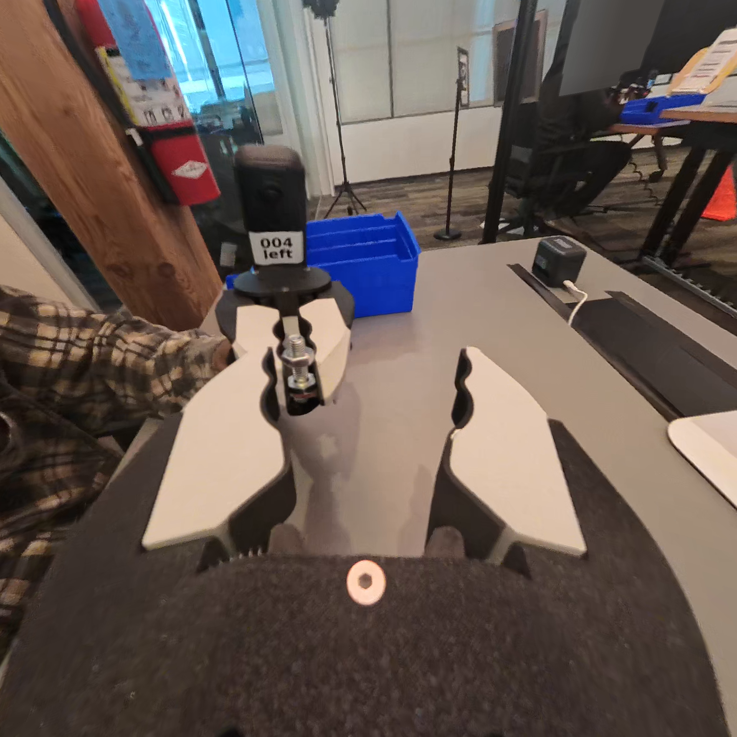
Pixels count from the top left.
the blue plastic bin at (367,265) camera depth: 44.1 cm
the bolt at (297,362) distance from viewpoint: 14.7 cm
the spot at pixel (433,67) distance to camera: 384.1 cm
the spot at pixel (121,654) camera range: 4.1 cm
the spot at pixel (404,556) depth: 25.5 cm
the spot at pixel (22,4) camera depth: 43.4 cm
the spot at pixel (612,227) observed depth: 251.9 cm
